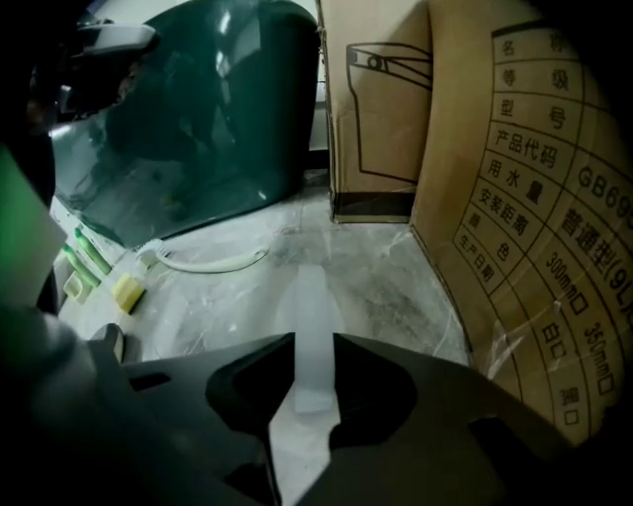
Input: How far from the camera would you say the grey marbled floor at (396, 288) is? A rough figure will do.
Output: about 0.18 m
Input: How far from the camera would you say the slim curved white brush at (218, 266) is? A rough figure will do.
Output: about 0.22 m
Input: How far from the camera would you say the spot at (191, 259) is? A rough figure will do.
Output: about 0.25 m
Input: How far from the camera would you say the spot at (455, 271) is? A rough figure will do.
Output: about 0.14 m
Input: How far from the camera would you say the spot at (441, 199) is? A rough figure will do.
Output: about 0.16 m
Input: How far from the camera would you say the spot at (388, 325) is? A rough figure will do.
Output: about 0.15 m
